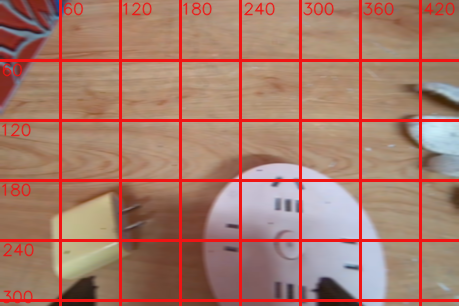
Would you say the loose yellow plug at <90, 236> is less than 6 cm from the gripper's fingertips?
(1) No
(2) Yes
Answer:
(1)
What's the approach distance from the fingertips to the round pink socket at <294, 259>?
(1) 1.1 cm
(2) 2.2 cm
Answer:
(2)
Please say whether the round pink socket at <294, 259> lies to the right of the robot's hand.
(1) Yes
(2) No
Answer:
(1)
